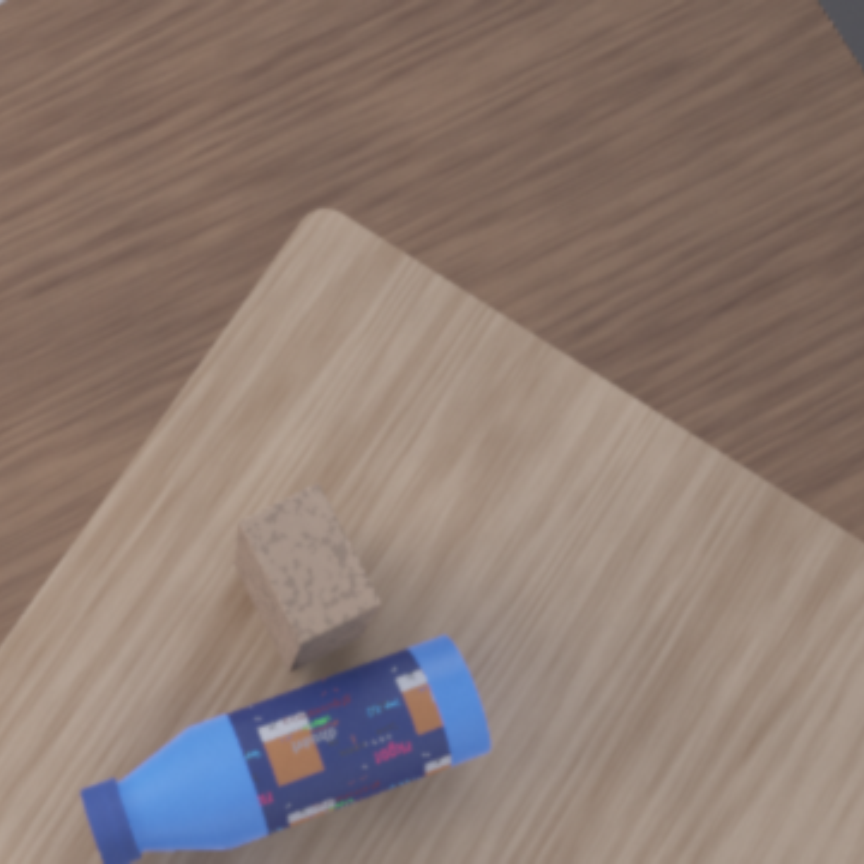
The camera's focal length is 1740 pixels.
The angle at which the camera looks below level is 74°.
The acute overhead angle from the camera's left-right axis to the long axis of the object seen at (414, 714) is 21°.
